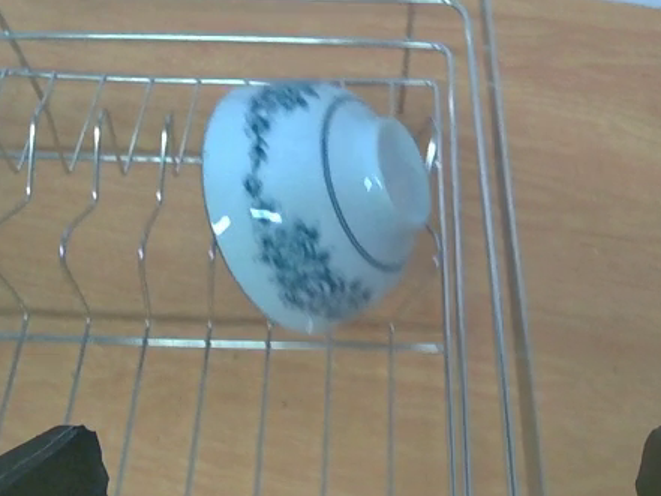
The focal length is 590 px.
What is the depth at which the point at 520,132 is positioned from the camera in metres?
0.38

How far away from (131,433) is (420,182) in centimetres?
19.0

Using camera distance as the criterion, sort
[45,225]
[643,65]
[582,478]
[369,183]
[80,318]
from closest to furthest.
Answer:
1. [369,183]
2. [582,478]
3. [80,318]
4. [45,225]
5. [643,65]

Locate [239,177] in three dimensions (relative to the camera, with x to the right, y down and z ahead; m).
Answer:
(-0.033, -0.026, 0.221)

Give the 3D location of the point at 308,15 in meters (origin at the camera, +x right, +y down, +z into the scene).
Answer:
(-0.016, -0.169, 0.431)

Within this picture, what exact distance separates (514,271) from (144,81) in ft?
0.90

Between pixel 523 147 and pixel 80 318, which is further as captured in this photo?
pixel 523 147

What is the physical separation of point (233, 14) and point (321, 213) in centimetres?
27.5

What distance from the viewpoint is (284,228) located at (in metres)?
0.22

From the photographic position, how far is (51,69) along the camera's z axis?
0.42m

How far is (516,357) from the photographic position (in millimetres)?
306

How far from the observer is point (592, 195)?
352 millimetres

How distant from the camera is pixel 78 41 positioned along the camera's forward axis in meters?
0.43

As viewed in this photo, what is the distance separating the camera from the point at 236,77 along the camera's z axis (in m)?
0.41

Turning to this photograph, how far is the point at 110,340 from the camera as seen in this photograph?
32.3 centimetres

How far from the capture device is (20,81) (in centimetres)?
41.3

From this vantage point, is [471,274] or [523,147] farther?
[523,147]

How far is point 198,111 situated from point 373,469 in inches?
9.86

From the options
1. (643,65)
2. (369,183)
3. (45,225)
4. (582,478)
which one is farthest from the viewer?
(643,65)

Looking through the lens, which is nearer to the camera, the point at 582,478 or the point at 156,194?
the point at 582,478

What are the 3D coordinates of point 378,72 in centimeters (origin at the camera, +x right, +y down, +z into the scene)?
(3.3, -12.0, 40.4)

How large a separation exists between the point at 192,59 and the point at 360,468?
29.2 centimetres

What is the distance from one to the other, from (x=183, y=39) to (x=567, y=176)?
26.9cm
